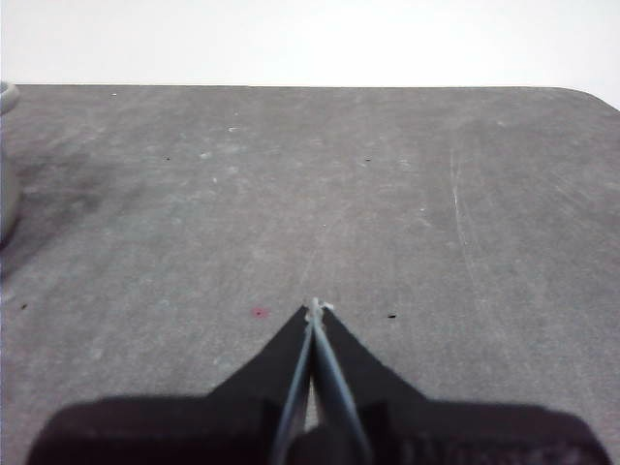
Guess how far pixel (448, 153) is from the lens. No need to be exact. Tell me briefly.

The estimated depth of pixel (448, 153) from the camera is 507 millimeters.

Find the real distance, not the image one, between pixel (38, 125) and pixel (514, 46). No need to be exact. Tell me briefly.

The segment joining pixel (38, 125) and pixel (514, 46) has a length of 695 millimeters.

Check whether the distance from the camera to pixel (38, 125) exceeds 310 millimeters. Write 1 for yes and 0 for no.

1

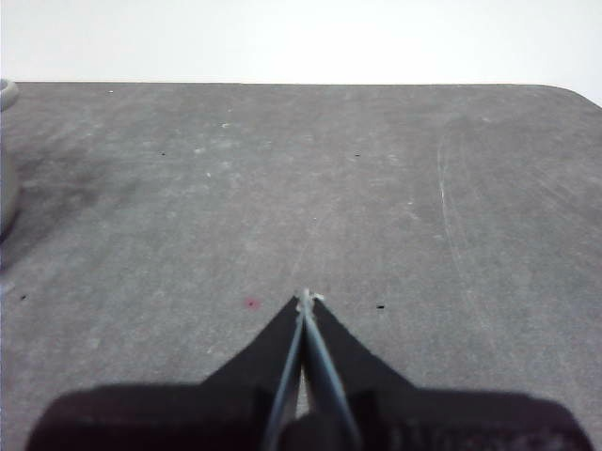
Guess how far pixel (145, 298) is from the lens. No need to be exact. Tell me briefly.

The estimated depth of pixel (145, 298) from the camera is 297 millimeters.

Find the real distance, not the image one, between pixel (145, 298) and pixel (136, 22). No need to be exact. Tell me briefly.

The segment joining pixel (145, 298) and pixel (136, 22) has a length of 552 millimeters.

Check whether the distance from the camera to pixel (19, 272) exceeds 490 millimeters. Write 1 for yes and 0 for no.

0

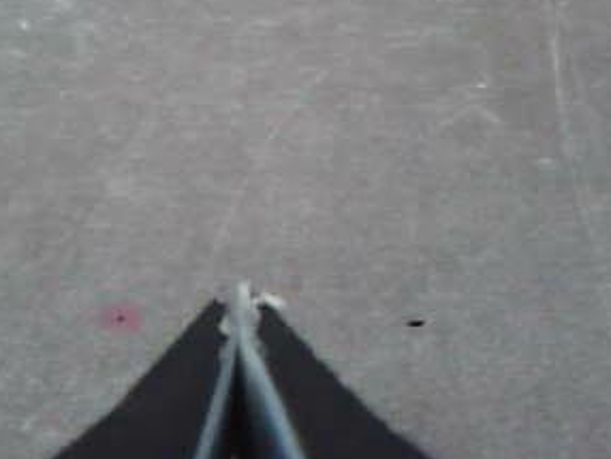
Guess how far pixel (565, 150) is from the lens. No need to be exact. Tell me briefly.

The estimated depth of pixel (565, 150) from the camera is 371 millimeters.

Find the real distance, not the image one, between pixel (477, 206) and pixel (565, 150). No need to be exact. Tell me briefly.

The segment joining pixel (477, 206) and pixel (565, 150) has a length of 52 millimeters.

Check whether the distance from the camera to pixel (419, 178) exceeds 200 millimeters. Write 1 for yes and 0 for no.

1

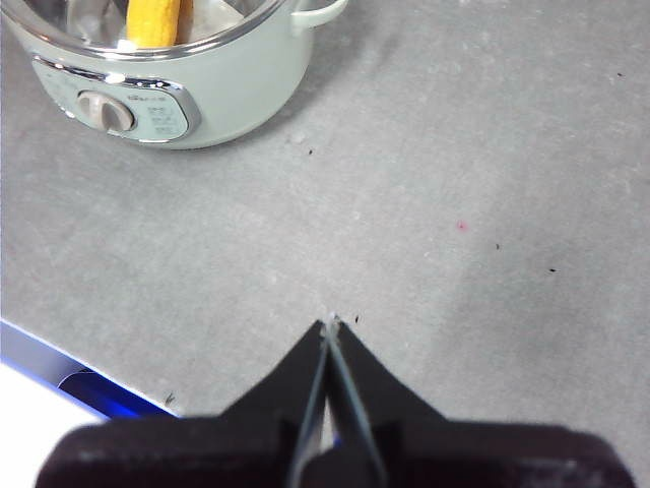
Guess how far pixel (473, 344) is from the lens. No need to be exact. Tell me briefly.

The estimated depth of pixel (473, 344) from the camera is 394 millimeters.

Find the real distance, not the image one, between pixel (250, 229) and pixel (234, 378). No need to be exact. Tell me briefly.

The segment joining pixel (250, 229) and pixel (234, 378) has a length of 129 millimeters.

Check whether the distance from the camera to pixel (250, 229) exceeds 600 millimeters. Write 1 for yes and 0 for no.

0

